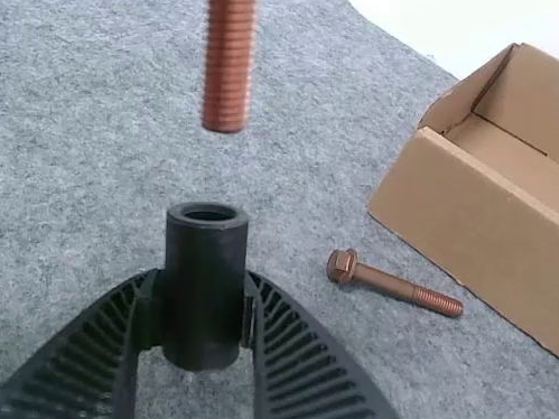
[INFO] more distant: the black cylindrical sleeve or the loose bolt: The loose bolt
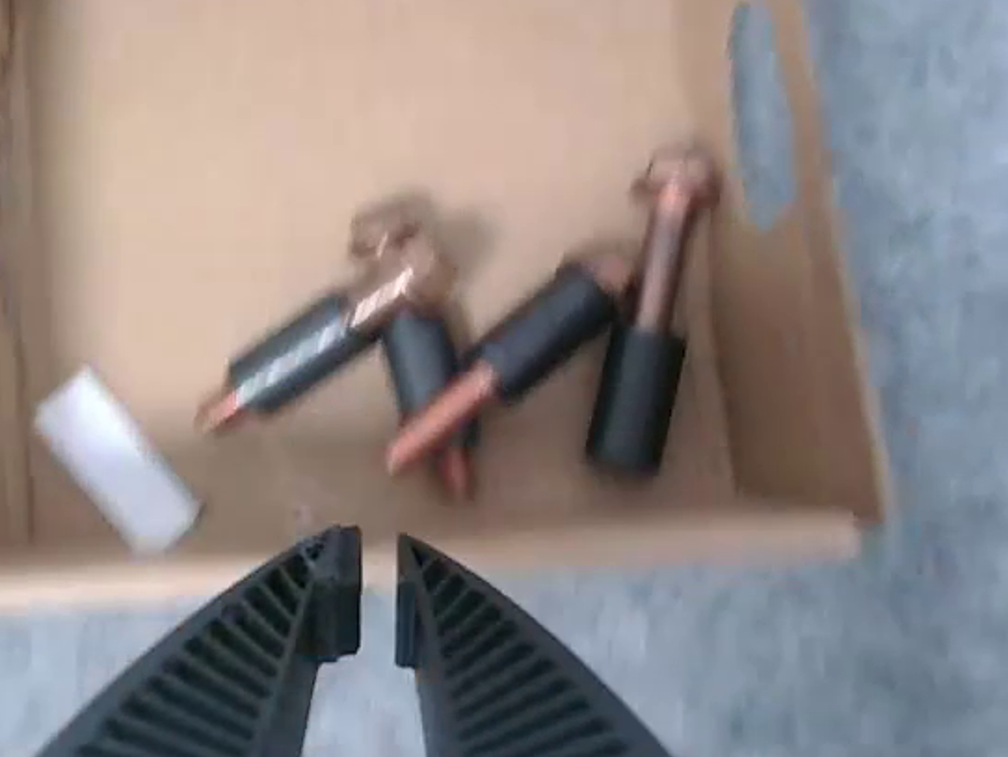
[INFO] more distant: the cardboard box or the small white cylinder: The small white cylinder
